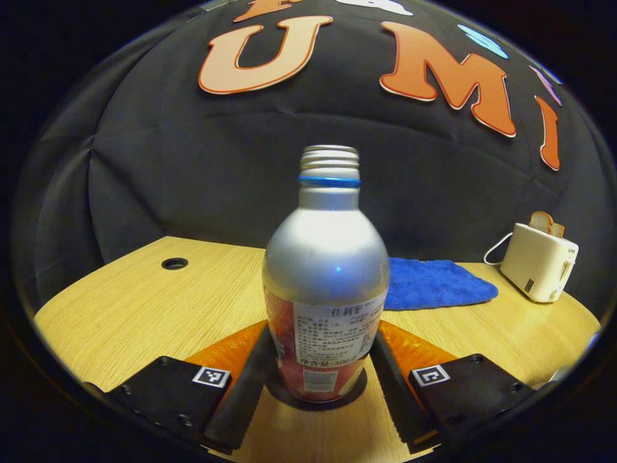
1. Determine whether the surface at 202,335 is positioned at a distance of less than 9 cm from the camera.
no
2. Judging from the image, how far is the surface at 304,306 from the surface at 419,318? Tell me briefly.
Just about 24.3 cm.
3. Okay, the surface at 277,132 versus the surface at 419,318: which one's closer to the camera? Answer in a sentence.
It's the surface at 419,318.
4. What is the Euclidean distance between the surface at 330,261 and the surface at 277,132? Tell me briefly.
Roughly 35.7 cm.
